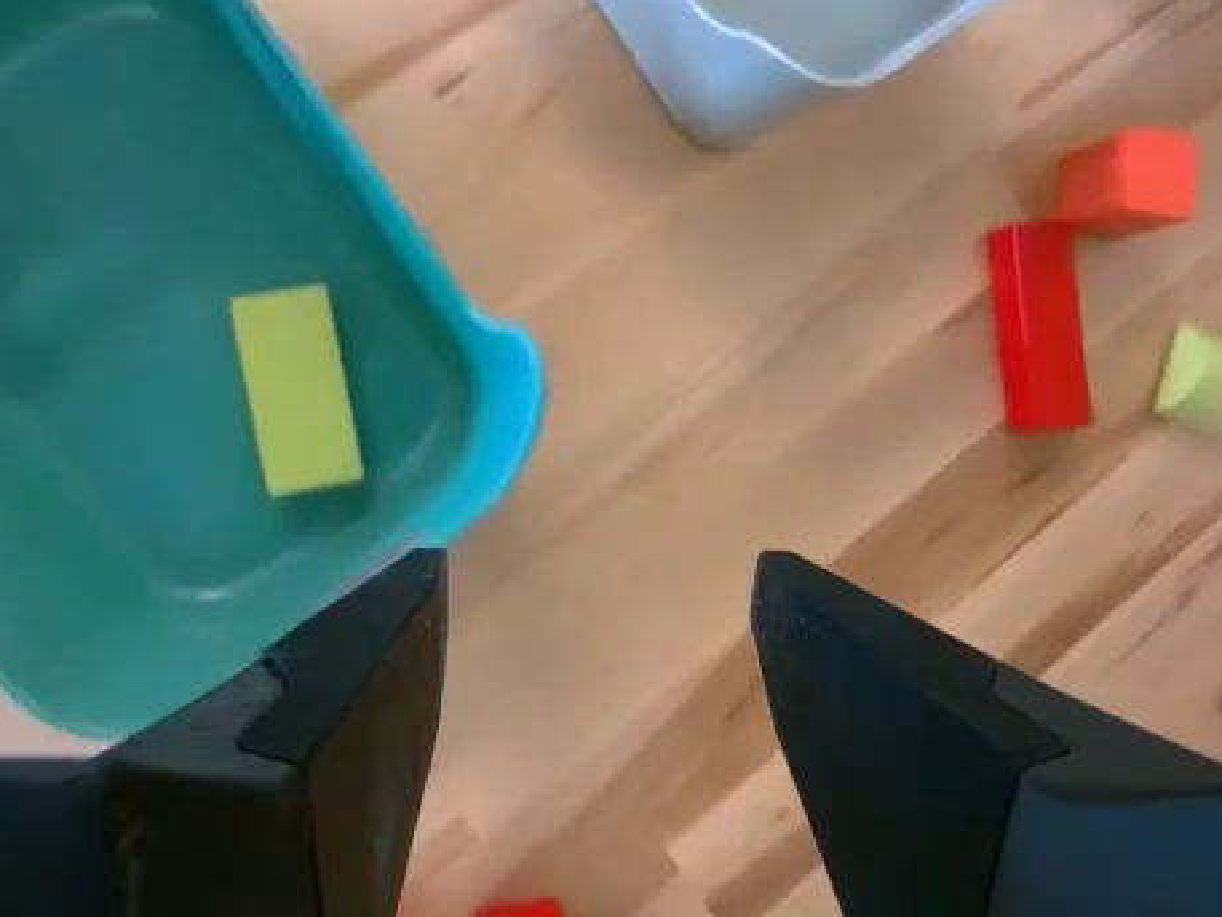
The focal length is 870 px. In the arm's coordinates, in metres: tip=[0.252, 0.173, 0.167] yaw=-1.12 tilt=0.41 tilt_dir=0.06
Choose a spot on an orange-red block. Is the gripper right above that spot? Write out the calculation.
Orange-red block: pixel (1129, 177)
Going straight down, the gripper lands at: (483, 516)
Offset right in the picture ≈ 0.219 m
Offset up in the picture ≈ 0.115 m
Picture right, in the arm's axes = (cos(yaw), sin(yaw)) = (cos(-1.12), sin(-1.12)) = (0.436, -0.900)
Picture up, in the arm's axes = (-sin(yaw), cos(yaw)) = (0.900, 0.436)
Move = offset right × picture right + offset up × picture up = 0.219 × (0.436, -0.900) + 0.115 × (0.900, 0.436) = (0.199, -0.147) m
New position = tip + move = (0.252, 0.173) + (0.199, -0.147) = (0.451, 0.026) m
Length of the move = √(0.199² + (-0.147)²) = 0.247 m
Lined up (within 0.02 m)? 0.247 ≥ 0.02, so no
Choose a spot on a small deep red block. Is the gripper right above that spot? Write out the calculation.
Small deep red block: pixel (1033, 247)
Going straight down, the gripper lands at: (483, 516)
Offset right in the picture ≈ 0.195 m
Offset up in the picture ≈ 0.095 m
Picture right, in the arm's axes = (cos(yaw), sin(yaw)) = (cos(-1.12), sin(-1.12)) = (0.436, -0.900)
Picture up, in the arm's axes = (-sin(yaw), cos(yaw)) = (0.900, 0.436)
Move = offset right × picture right + offset up × picture up = 0.195 × (0.436, -0.900) + 0.095 × (0.900, 0.436) = (0.171, -0.134) m
New position = tip + move = (0.252, 0.173) + (0.171, -0.134) = (0.423, 0.039) m
Length of the move = √(0.171² + (-0.134)²) = 0.217 m
Lined up (within 0.02 m)? 0.217 ≥ 0.02, so no
